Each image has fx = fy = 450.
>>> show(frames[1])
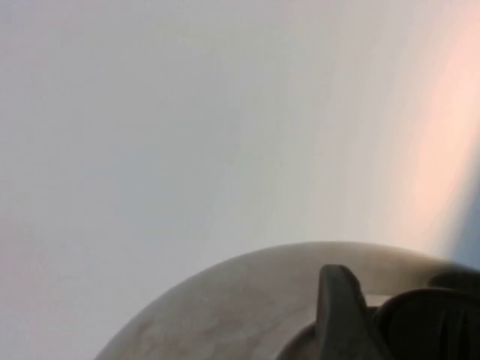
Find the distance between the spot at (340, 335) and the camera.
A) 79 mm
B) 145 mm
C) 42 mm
A
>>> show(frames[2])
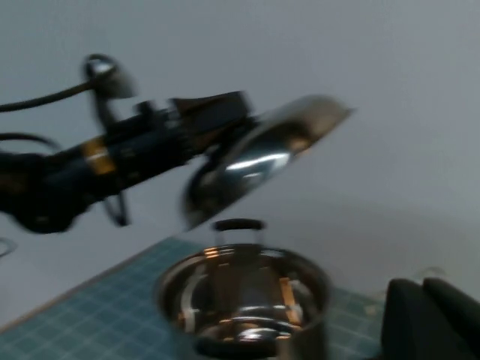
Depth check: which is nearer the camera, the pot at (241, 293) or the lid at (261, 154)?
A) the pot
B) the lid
B
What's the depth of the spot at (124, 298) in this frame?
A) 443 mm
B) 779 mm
B
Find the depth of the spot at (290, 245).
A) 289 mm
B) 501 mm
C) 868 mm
C
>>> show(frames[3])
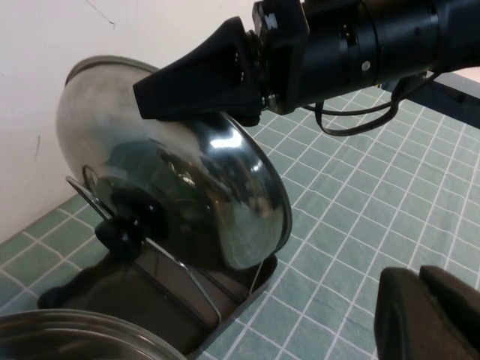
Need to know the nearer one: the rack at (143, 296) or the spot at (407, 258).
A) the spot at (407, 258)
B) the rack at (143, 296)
B
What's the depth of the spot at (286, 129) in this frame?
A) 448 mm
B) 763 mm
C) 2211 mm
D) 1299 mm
B
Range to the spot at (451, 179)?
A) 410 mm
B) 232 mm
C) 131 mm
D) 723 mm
D
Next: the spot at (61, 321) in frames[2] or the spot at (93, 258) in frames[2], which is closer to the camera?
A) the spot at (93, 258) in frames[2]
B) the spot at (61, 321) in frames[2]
B
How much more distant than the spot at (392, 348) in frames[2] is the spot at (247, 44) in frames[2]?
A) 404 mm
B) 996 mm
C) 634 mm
C
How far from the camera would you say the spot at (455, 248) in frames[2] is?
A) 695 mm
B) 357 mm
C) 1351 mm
A
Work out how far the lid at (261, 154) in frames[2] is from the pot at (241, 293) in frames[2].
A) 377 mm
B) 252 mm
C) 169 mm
A
